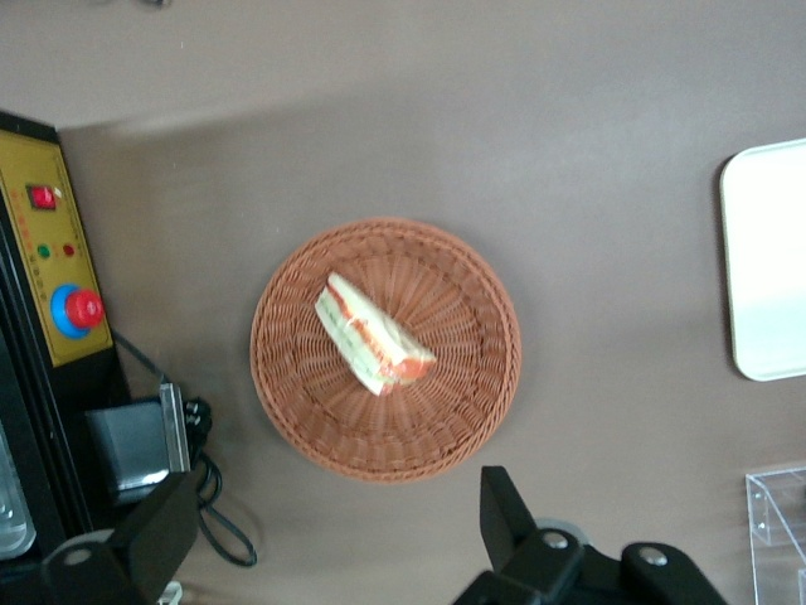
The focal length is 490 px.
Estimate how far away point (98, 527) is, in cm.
50.3
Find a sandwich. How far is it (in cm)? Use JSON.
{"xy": [372, 337], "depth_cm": 47.2}
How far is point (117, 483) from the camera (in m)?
0.541
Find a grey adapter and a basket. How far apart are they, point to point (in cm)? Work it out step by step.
Grey adapter: at (126, 446), depth: about 54.0 cm
Basket: at (296, 402), depth: about 56.3 cm
Difference in the image plane: about 19.0 cm
Depth difference = 56.3 - 54.0 = 2.3 cm
Total distance = sqrt(difference in the image plane^2 + depth difference^2) = sqrt(19.0^2 + 2.3^2) = 19.1 cm
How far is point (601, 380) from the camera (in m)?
0.582
